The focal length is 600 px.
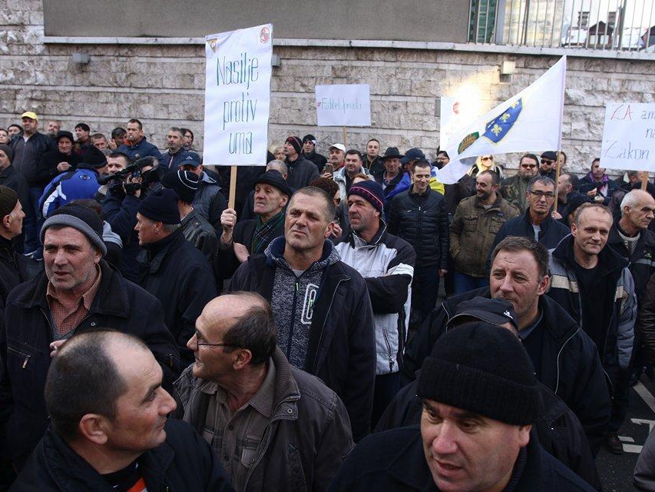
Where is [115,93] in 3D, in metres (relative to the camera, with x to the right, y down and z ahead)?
(-4.57, -3.29, 13.03)

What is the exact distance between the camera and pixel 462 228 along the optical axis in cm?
666

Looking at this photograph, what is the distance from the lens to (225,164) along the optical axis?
4568 mm

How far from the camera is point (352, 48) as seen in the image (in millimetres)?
11736

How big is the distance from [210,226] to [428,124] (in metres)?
7.83

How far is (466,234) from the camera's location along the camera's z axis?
6.57 m

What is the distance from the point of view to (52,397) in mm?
1706

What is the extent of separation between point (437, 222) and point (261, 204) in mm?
2907

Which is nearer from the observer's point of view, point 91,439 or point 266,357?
point 91,439

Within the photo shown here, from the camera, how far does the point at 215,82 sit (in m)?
4.52

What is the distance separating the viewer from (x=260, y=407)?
2207 mm

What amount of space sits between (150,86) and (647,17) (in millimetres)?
9927

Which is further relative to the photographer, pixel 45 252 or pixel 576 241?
pixel 576 241

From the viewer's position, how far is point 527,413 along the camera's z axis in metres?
1.43

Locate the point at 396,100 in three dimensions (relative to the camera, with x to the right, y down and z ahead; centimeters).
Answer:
(135, -284, 1171)

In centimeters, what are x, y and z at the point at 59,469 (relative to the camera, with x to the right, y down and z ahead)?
(-74, 62, 167)

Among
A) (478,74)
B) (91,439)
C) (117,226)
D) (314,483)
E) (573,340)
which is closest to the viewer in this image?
(91,439)

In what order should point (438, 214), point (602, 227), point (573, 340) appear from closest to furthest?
point (573, 340), point (602, 227), point (438, 214)

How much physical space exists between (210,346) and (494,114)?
14.6 ft

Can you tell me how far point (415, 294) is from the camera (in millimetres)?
6817

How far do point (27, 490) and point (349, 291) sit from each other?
1.80 meters

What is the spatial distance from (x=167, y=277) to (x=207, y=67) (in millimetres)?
1852

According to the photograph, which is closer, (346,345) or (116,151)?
(346,345)
